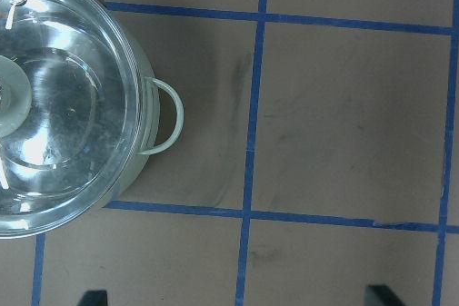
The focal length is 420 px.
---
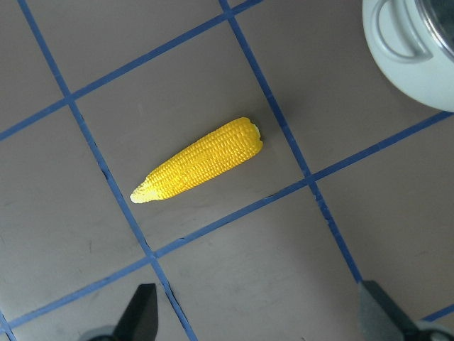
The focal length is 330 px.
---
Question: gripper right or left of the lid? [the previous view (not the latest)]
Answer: right

